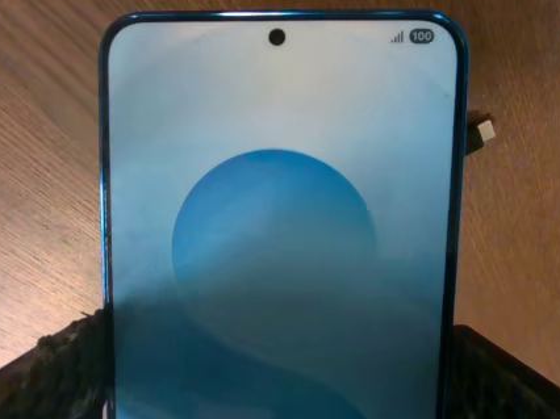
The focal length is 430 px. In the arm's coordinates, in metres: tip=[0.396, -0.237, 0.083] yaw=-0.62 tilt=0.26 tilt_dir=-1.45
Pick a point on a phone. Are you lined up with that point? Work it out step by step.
Phone: at (284, 124)
Spot straight below the gripper: (279, 346)
Error right in the picture ≈ 0.002 m
Error up in the picture ≈ 0.048 m
Picture right, in the arm's axes = (cos(yaw), sin(yaw)) = (cos(-0.62), sin(-0.62)) = (0.814, -0.581)
Picture up, in the arm's axes = (-sin(yaw), cos(yaw)) = (0.581, 0.814)
Move = error right × picture right + error up × picture up = 0.002 × (0.814, -0.581) + 0.048 × (0.581, 0.814) = (0.030, 0.038) m
New position = tip + move = (0.396, -0.237) + (0.030, 0.038) = (0.426, -0.199) m
Distance to move = √(0.030² + 0.038²) = 0.048 m
Lined up (within 0.02 m)? 0.048 ≥ 0.02, so no
